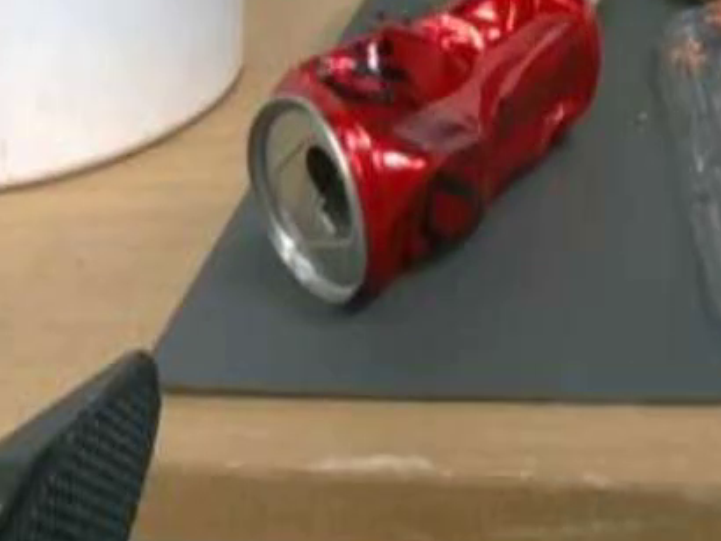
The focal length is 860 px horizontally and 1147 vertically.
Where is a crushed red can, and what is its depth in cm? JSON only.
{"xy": [393, 136], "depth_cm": 26.7}
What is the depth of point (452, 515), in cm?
23.3
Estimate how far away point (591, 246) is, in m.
0.297
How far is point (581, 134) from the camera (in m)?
0.363
